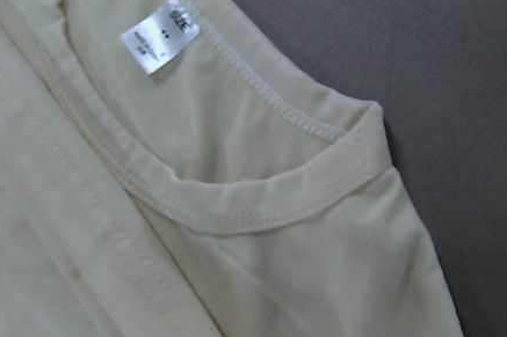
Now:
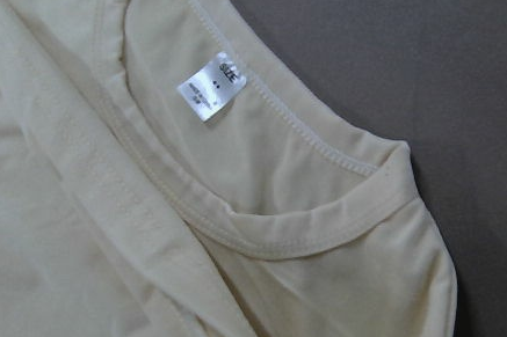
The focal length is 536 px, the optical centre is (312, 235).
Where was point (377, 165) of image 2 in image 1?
[345, 128]
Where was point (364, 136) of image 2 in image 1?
[331, 94]
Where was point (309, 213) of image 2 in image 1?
[264, 182]
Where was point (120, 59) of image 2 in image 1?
[59, 5]
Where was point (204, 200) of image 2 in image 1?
[147, 166]
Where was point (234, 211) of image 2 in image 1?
[179, 178]
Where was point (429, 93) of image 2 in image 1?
[407, 45]
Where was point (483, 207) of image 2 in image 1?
[465, 178]
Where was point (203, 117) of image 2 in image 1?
[149, 70]
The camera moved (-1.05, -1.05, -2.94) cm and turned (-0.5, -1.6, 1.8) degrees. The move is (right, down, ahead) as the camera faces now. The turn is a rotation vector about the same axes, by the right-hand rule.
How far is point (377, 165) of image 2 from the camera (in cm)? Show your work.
Same point in image 1: (345, 128)
Lens distortion: small
Corrected for the turn = (345, 128) rotated by (0.5, 1.6, -1.8) degrees = (357, 122)
Disparity in y = 122 − 165 = -43 px
Pixels from centre = 122 − 235 = -113 px
Depth = (focal length × move down − pixels from centre × move ahead) ÷ disparity = (536 × (-1.05) − (-113) × (-2.94)) ÷ (-43) = (-562.8 − 332.22) ÷ (-43) = -895.02 ÷ (-43) = 20.8 cm
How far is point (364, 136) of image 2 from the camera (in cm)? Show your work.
Same point in image 1: (331, 94)
Lens distortion: small
Corrected for the turn = (331, 94) rotated by (0.5, 1.6, -1.8) degrees = (342, 88)
Disparity in y = 88 − 136 = -48 px
Pixels from centre = 88 − 235 = -147 px
Depth = (focal length × move down − pixels from centre × move ahead) ÷ disparity = (536 × (-1.05) − (-147) × (-2.94)) ÷ (-48) = (-562.8 − 432.18) ÷ (-48) = -994.98 ÷ (-48) = 20.7 cm
